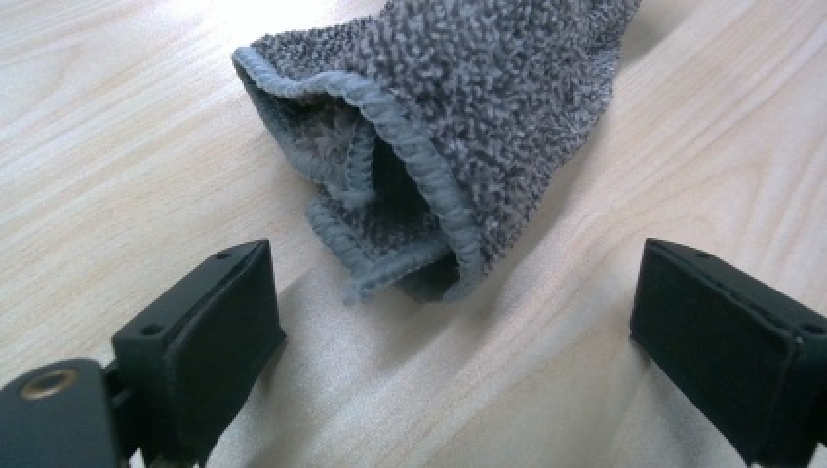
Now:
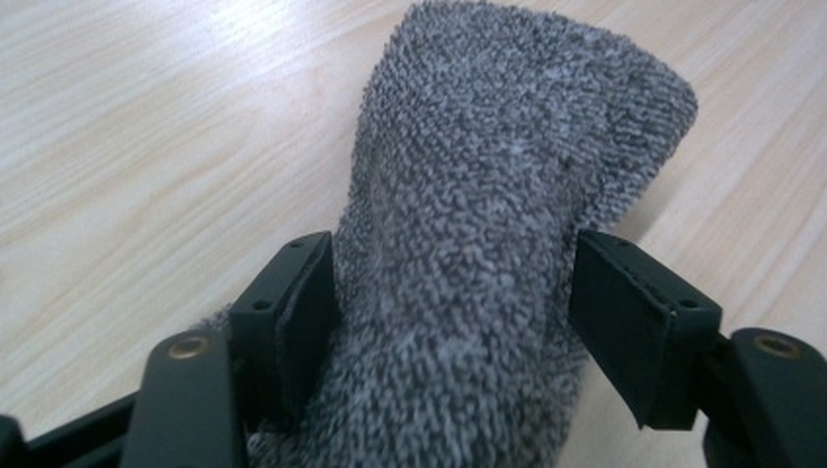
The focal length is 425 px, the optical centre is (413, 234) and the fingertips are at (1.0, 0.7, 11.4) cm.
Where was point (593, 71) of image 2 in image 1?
out of view
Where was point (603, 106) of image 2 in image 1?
out of view
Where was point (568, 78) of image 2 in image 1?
out of view
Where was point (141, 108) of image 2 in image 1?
out of view
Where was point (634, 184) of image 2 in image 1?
out of view
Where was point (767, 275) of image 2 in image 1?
[770, 73]
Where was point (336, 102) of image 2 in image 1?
out of view
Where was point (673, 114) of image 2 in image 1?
out of view
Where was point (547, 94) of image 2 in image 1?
out of view
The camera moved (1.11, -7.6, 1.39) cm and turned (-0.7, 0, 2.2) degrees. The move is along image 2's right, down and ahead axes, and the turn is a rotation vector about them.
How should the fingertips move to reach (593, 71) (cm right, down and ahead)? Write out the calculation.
Same point in image 1: out of view, so can't triangulate
Depth ≈ 11.0 cm
Right of the camera = (x − centre x) × depth / focal length = (593 − 413) × 11.0 / 425 = 4.7 cm
Down from the camera = (y − centre y) × depth / focal length = (71 − 234) × 11.0 / 425 = -4.2 cm
Offset = (right, down, depth) − fingertips = (4.7, -4.2, 11.0) − (1.0, 0.7, 11.4) = (3.7, -4.9, -0.4) cm
Would closing now pinch that exact spot? no
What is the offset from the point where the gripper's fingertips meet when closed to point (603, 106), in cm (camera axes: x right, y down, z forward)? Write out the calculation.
Same point in image 1: out of view, so can't triangulate
Depth ≈ 10.6 cm
Right of the camera = (x − centre x) × depth / focal length = (603 − 413) × 10.6 / 425 = 4.7 cm
Down from the camera = (y − centre y) × depth / focal length = (106 − 234) × 10.6 / 425 = -3.2 cm
Offset = (right, down, depth) − fingertips = (4.7, -3.2, 10.6) − (1.0, 0.7, 11.4) = (3.7, -3.9, -0.8) cm
Would closing now pinch that exact spot? no
